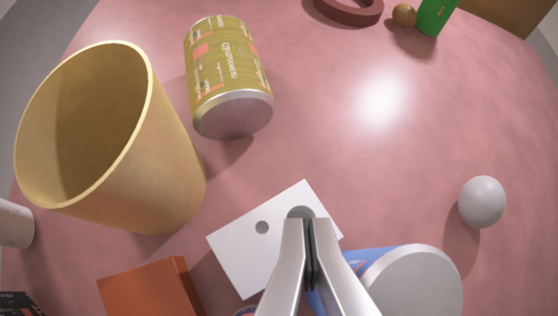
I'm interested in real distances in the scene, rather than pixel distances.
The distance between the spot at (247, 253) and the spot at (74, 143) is 16.3cm.
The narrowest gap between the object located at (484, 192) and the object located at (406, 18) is 24.8cm.
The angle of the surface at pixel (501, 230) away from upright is 90 degrees.
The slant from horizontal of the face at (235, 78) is 10 degrees.
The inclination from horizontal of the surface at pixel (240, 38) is 35 degrees.
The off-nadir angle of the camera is 22 degrees.
